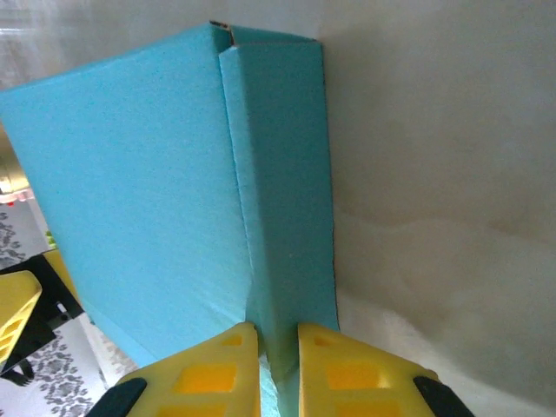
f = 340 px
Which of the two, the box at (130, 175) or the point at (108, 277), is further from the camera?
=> the point at (108, 277)
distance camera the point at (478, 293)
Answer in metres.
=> 0.072 metres
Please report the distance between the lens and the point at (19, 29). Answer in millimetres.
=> 258 millimetres
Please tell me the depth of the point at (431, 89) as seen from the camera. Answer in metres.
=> 0.064 metres
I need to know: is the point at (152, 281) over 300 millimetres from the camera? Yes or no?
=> no
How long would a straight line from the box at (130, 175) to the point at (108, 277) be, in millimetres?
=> 85 millimetres
